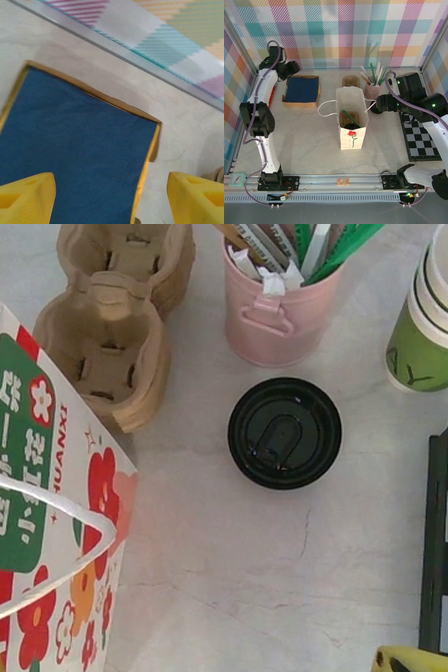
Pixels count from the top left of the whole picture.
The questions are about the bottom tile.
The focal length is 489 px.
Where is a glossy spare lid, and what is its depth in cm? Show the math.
Location: (284, 433)
Endpoints: (227, 433), (341, 433)
Apparent span = 341 − 227 = 114 px
Physical span ≈ 9.0 cm
Distance from the camera = focal length × physical span / apparent span = 489 × 9.0 / 114 = 38.6 cm
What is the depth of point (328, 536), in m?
0.411
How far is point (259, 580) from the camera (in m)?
0.407
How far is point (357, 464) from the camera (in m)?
0.424
